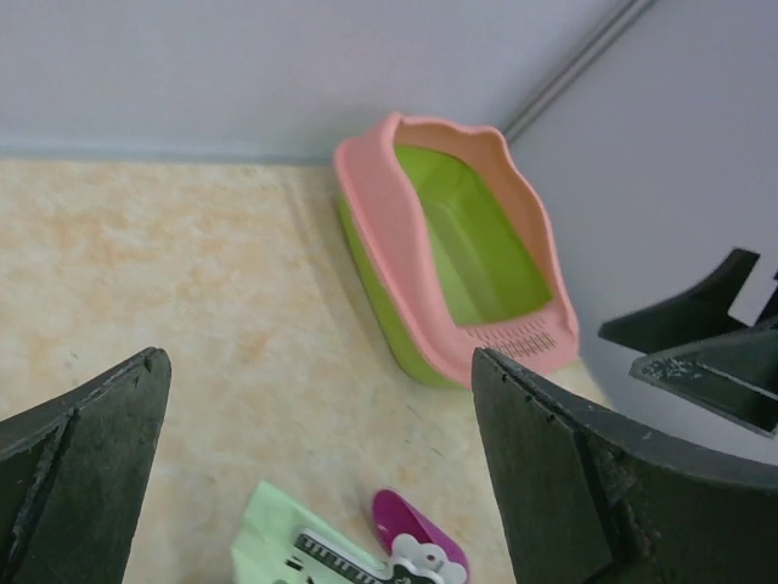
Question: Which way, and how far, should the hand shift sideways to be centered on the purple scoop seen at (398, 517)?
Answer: 0.071 metres to the right

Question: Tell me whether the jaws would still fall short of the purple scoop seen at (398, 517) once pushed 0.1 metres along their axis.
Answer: no

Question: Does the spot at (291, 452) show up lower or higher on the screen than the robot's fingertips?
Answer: lower

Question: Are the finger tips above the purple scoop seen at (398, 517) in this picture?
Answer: yes

